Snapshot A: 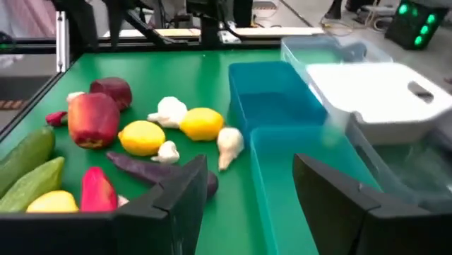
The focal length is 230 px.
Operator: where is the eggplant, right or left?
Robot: left
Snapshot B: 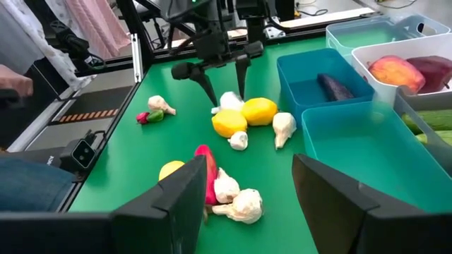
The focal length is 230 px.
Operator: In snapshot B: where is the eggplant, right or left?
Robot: right
